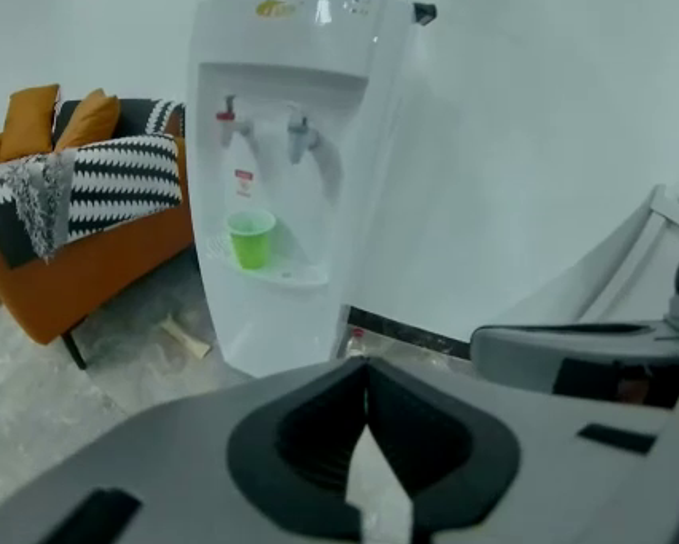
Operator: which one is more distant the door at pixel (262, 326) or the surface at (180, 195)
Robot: The surface at (180, 195) is more distant.
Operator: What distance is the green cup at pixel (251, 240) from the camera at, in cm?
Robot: Roughly 32.9 cm.
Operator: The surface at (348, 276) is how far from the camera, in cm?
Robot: About 38.7 cm.
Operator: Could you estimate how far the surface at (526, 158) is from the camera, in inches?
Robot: The camera is 16.4 in from the surface at (526, 158).
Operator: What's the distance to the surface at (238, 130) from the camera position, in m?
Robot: 0.304 m, roughly.
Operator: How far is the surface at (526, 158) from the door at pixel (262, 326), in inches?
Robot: Close to 27.8 in.
